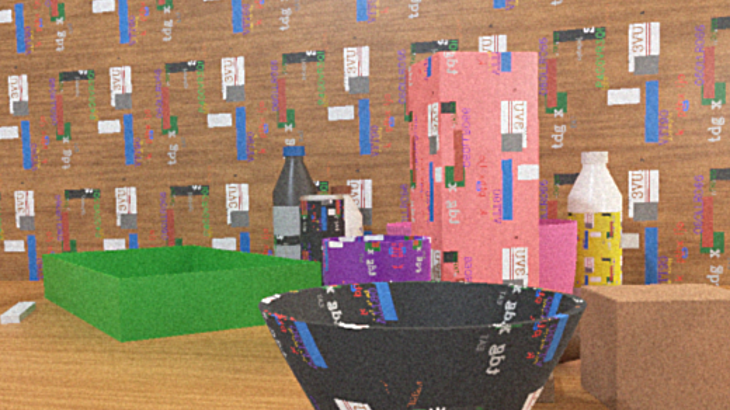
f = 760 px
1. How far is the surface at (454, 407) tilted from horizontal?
approx. 62 deg
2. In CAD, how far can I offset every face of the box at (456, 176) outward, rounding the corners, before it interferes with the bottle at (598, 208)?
approx. 188 mm
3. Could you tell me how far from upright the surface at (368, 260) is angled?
approx. 0 deg
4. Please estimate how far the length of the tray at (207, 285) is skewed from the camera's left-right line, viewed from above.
approx. 56 deg
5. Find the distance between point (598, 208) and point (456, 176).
approx. 305 mm
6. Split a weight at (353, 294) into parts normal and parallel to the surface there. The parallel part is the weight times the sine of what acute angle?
approx. 66 deg
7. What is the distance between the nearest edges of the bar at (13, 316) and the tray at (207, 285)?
approx. 28 mm
